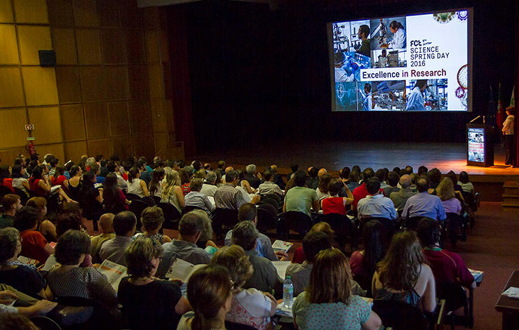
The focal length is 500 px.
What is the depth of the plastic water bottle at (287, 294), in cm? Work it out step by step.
Endpoints: (288, 275), (287, 309)
Real size ≈ 23.1 cm
Apparent size = sqrt((288 - 287)^2 + (309 - 275)^2) = 34 px
Depth = focal length * real size / apparent size = 500 * 23.1 / 34 = 339.7 cm
